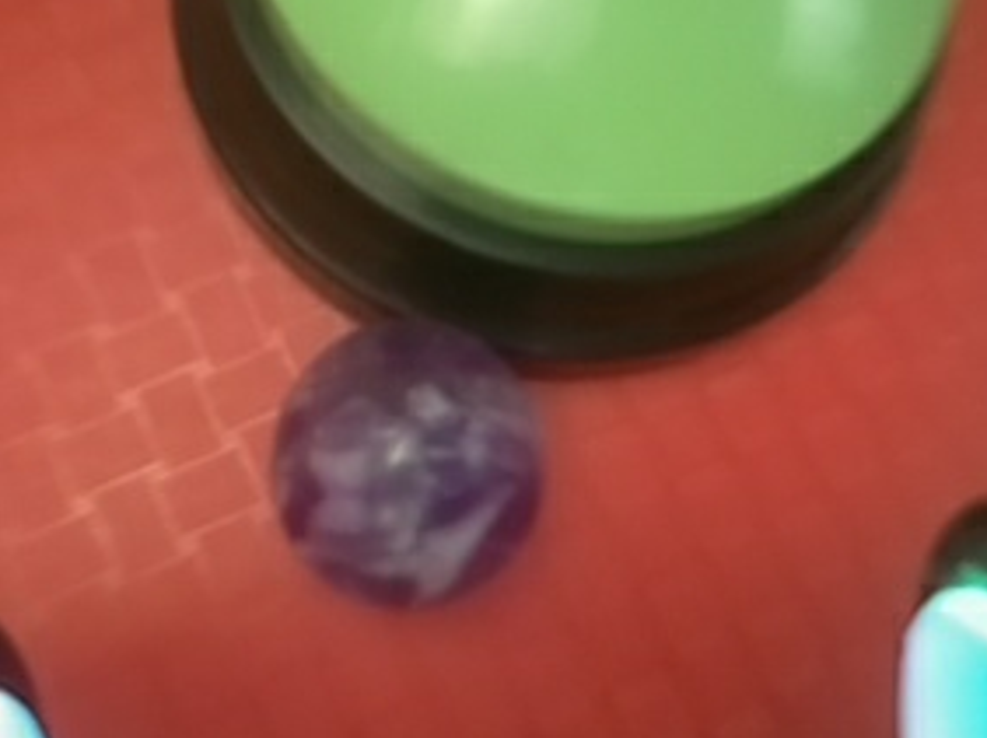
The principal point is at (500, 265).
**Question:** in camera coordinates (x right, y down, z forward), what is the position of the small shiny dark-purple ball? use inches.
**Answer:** (-0.3, 0.7, 3.9)

